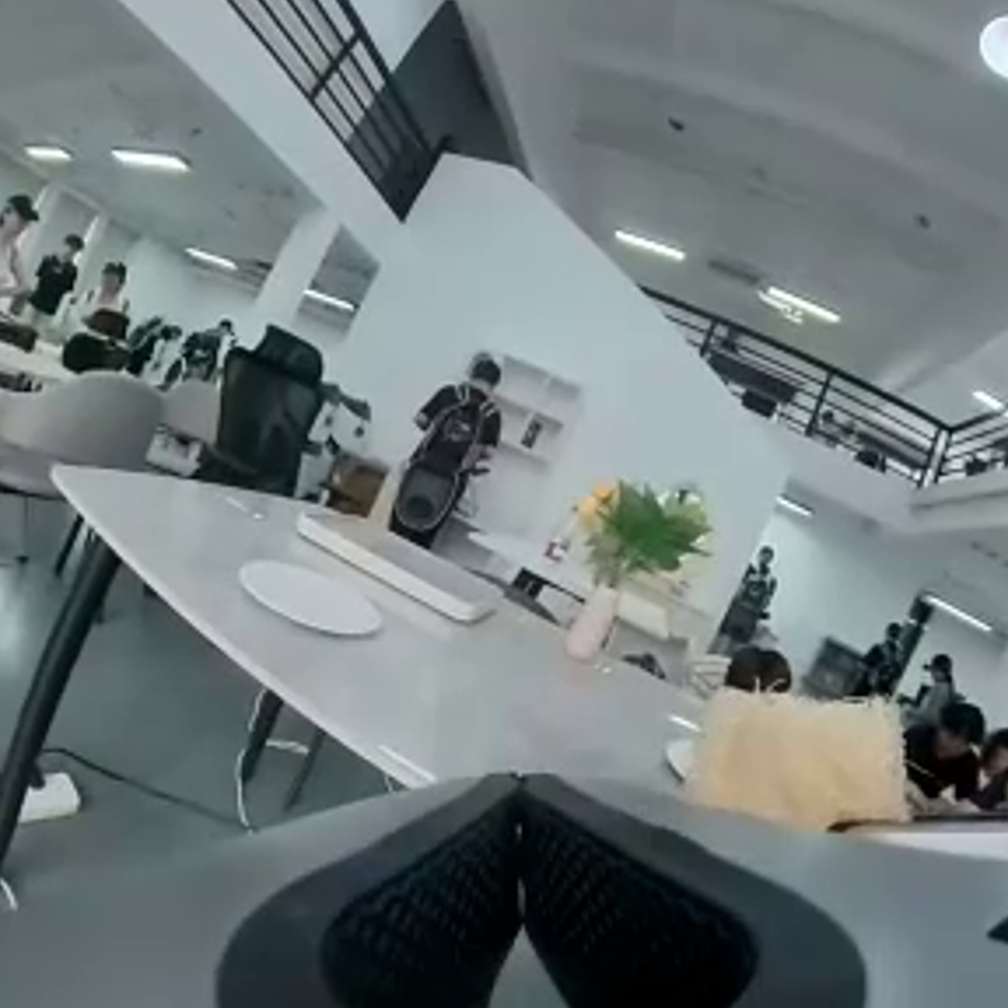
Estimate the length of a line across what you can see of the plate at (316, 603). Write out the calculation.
Actual size ≈ 15.3 cm
Edge pixels: (240, 570), (380, 626)
Size in pixels = √((380 - 240)² + (626 - 570)²) = 151 px
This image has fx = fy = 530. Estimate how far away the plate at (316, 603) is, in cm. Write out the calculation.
Distance from the camera = focal length × actual size / size in pixels = 530 × 15.3 / 151 = 53.7 cm
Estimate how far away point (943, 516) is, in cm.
394.0
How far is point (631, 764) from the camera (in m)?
0.479
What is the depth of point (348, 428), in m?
3.730
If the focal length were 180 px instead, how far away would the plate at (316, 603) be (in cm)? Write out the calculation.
Distance from the camera = focal length × actual size / size in pixels = 180 × 15.3 / 151 = 18.2 cm
